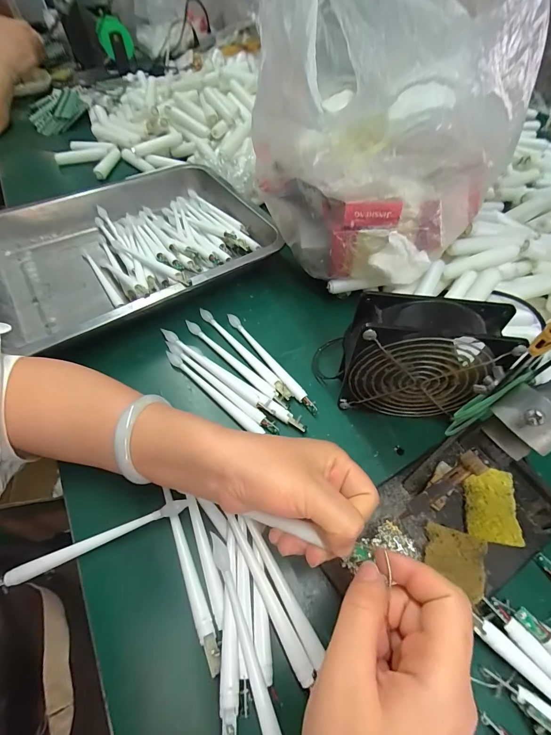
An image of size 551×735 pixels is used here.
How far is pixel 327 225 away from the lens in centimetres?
34.7

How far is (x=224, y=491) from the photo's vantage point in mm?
210

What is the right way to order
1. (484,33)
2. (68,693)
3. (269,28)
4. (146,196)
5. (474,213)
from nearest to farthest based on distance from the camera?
1. (269,28)
2. (484,33)
3. (68,693)
4. (474,213)
5. (146,196)

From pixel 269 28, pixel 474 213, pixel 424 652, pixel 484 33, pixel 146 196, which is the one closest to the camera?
pixel 424 652

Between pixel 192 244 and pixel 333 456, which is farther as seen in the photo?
pixel 192 244

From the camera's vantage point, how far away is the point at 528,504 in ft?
0.90

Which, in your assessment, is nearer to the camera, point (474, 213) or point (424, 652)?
point (424, 652)

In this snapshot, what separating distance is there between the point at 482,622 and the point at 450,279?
0.31 m

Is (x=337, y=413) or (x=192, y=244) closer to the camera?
(x=337, y=413)

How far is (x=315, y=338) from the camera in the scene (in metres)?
0.38

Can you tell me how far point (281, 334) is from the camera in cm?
39.3

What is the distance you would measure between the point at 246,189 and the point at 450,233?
0.28m

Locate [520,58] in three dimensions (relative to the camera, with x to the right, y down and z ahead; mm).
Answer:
(195, -246, 269)

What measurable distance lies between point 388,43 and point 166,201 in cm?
37.8

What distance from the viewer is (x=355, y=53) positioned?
20.8cm

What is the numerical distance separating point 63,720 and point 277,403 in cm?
29.8

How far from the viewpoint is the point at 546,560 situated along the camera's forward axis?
25.6 cm

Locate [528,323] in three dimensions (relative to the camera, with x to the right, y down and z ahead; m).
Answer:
(0.261, -0.045, 0.349)

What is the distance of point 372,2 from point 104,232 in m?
0.39

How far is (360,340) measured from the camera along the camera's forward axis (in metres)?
0.25

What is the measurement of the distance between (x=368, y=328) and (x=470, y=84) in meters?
0.18

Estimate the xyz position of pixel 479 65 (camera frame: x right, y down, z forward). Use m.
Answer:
(0.138, -0.204, 0.229)

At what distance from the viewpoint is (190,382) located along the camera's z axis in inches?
13.92
